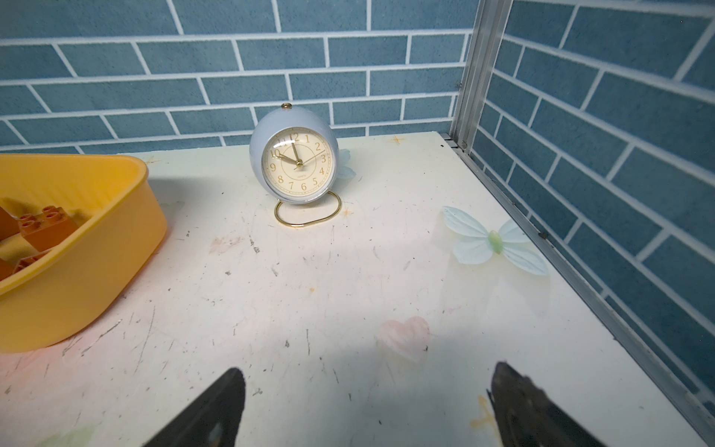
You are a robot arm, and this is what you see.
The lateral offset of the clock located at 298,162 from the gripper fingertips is 6.2 centimeters left.
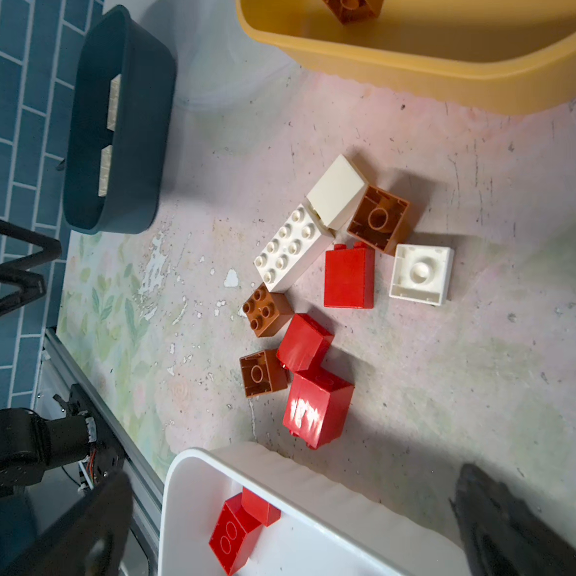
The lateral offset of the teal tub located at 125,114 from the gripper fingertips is 17.8 centimeters left.
